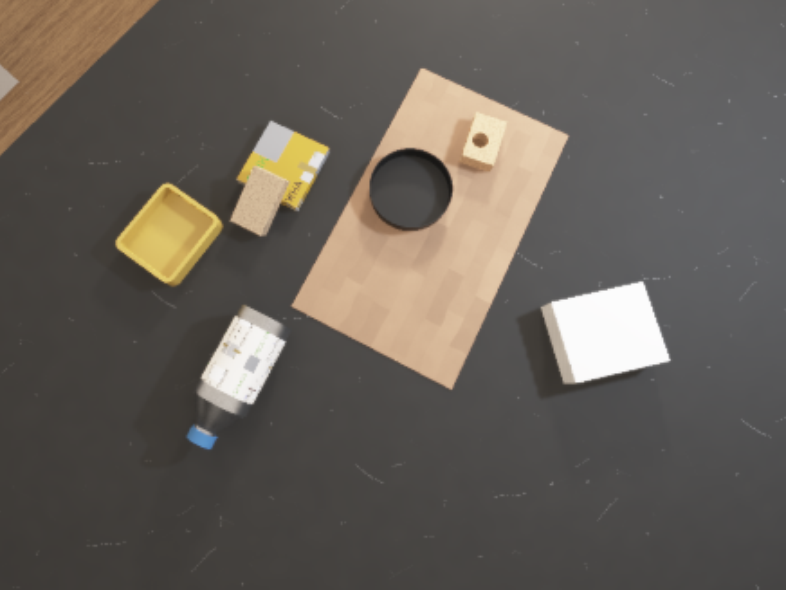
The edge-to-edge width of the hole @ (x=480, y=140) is 2.1 cm.
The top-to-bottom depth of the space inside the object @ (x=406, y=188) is 2.0 cm.
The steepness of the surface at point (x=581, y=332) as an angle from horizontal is 0°.
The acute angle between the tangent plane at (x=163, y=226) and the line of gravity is 90°.
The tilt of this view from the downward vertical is 10°.
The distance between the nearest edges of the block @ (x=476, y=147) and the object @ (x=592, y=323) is 18.3 cm.
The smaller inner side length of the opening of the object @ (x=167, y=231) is 7.7 cm.
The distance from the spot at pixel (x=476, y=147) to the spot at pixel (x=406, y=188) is 10.2 cm.
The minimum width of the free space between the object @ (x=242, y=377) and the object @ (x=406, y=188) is 17.6 cm.
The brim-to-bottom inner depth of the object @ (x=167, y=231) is 2.0 cm.
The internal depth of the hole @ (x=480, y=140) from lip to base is 1.9 cm.
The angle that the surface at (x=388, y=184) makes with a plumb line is 90°.
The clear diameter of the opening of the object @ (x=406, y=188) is 10.2 cm.
